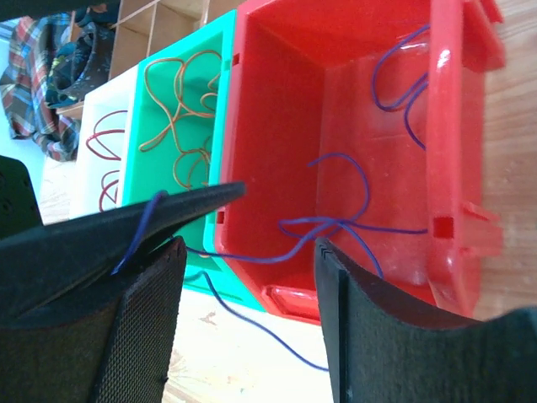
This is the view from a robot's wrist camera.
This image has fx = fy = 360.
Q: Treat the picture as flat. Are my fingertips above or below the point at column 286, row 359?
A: above
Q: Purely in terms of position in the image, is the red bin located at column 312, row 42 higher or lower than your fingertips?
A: higher
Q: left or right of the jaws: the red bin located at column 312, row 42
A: right
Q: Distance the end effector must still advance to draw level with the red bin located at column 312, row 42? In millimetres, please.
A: 137 mm
